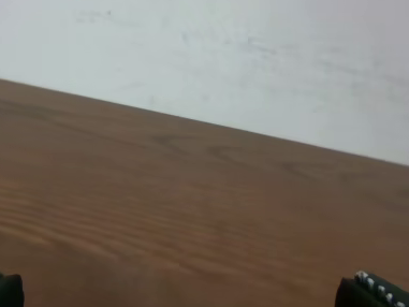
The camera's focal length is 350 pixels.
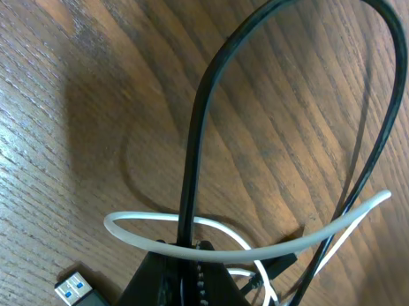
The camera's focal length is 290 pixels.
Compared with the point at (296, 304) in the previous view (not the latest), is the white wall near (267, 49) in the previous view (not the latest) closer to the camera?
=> nope
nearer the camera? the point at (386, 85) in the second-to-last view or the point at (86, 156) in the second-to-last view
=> the point at (86, 156) in the second-to-last view
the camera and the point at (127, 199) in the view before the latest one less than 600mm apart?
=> yep
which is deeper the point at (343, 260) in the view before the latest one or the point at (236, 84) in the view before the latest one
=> the point at (236, 84) in the view before the latest one
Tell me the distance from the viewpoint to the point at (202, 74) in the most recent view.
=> roughly 129mm
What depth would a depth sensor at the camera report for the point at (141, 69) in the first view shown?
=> roughly 581mm
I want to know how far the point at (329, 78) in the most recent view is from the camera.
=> roughly 163mm
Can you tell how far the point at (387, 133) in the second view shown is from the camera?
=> roughly 198mm
